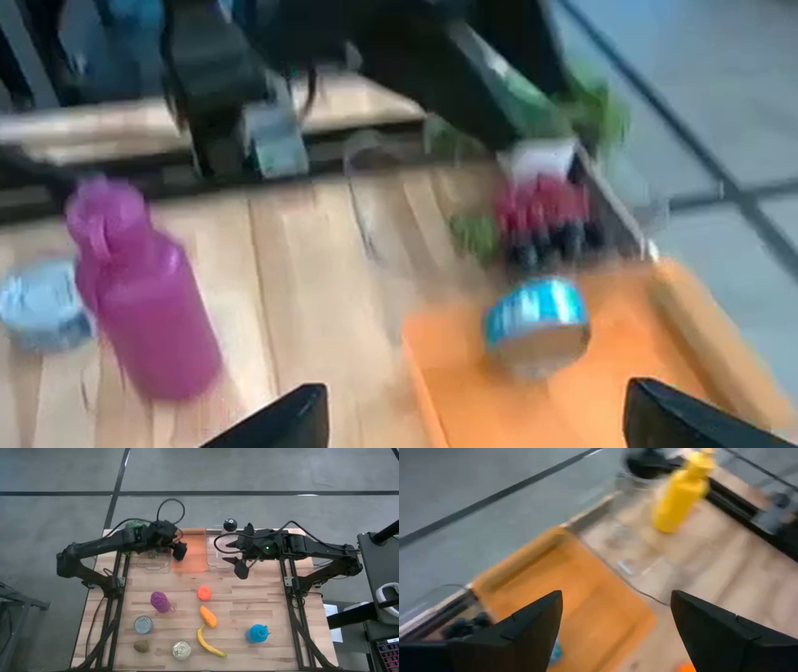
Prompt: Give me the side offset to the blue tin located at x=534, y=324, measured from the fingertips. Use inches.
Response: Probably 2.7 inches to the right.

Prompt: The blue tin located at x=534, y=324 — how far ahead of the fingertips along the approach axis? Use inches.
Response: The blue tin located at x=534, y=324: 13.2 inches.

